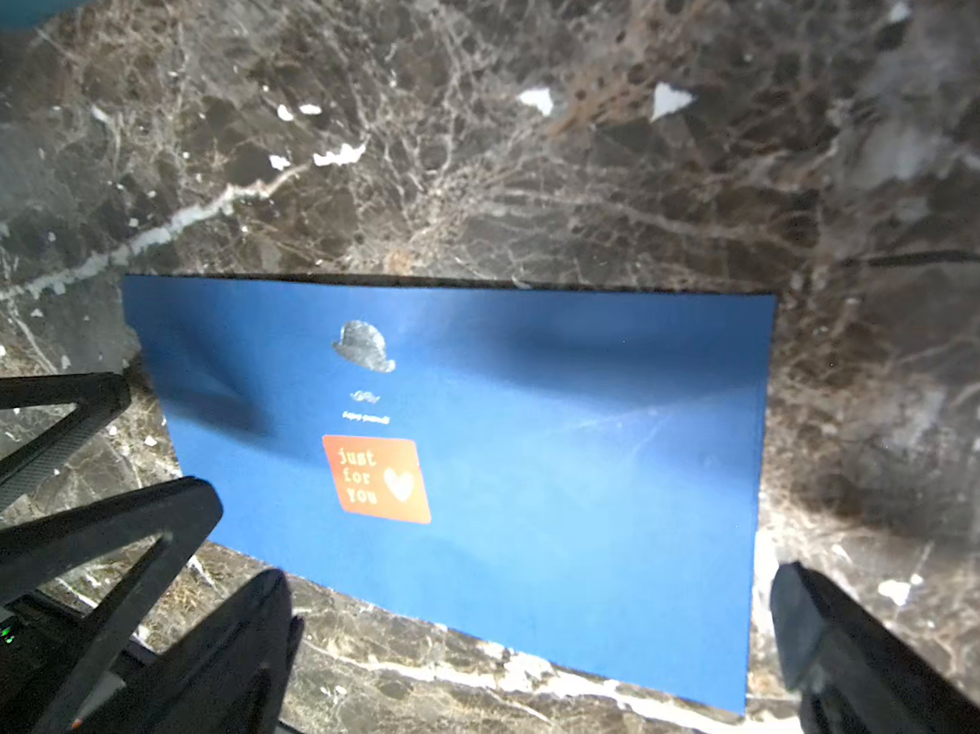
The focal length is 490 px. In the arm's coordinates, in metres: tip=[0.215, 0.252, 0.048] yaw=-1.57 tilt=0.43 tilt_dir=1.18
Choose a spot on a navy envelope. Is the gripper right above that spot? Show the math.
Navy envelope: pixel (521, 426)
Spot straight below the gripper: (593, 470)
Gap right in the image ~ -0.020 m
Gap up in the image ~ 0.008 m
Image right, in the arm's axes = (cos(yaw), sin(yaw)) = (cos(-1.57), sin(-1.57)) = (0.001, -1.000)
Image up, in the arm's axes = (-sin(yaw), cos(yaw)) = (1.000, 0.001)
Move = gap right * image right + gap up * image up = -0.020 * (0.001, -1.000) + 0.008 * (1.000, 0.001) = (0.008, 0.020) m
Goal = tip + move = (0.215, 0.252) + (0.008, 0.020) = (0.223, 0.272) m
Length of the move = sqrt(0.008**2 + 0.020**2) = 0.022 m
Lined up (within 0.02 m)? 0.022 >= 0.02, so no
